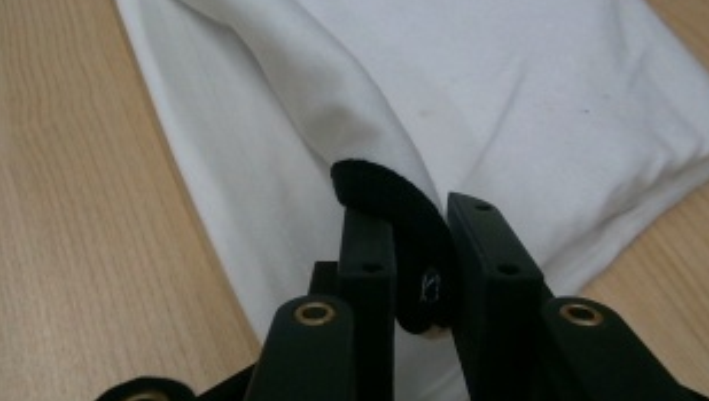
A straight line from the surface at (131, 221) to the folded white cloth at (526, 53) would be 13.2 centimeters long.
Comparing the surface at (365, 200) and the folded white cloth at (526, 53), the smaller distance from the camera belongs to the surface at (365, 200).
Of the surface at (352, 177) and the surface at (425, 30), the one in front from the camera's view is the surface at (352, 177).
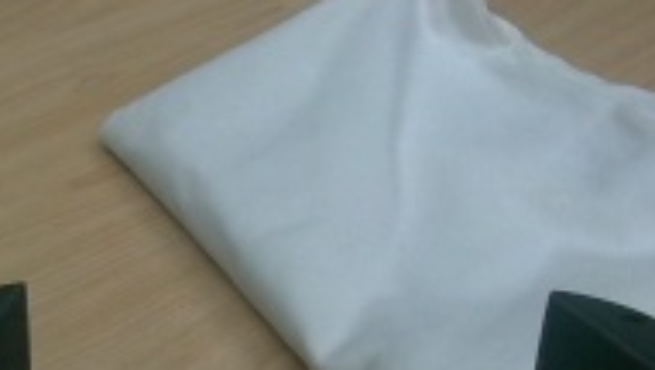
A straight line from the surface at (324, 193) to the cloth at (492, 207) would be 5.2 centimeters long.
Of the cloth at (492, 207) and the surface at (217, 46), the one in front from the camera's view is the cloth at (492, 207).
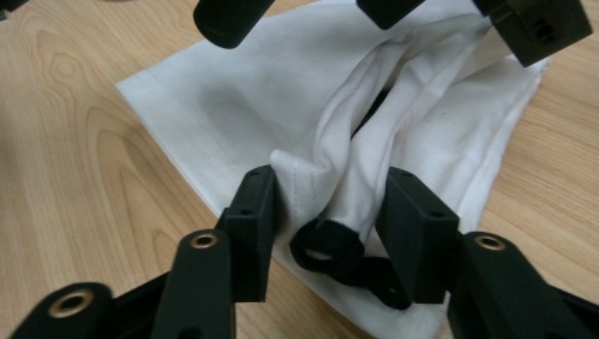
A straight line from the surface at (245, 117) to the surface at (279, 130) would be 2.4 centimeters long.
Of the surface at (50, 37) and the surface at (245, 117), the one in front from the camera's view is the surface at (245, 117).
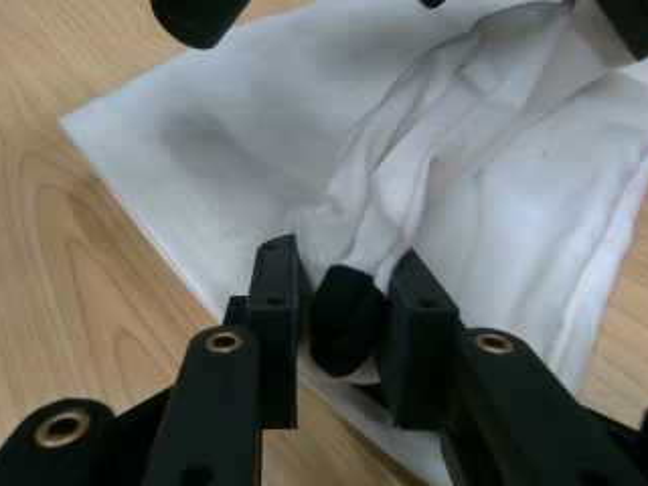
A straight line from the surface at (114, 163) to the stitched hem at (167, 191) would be 3.2 centimeters long.
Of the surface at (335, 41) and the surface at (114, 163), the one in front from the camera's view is the surface at (114, 163).
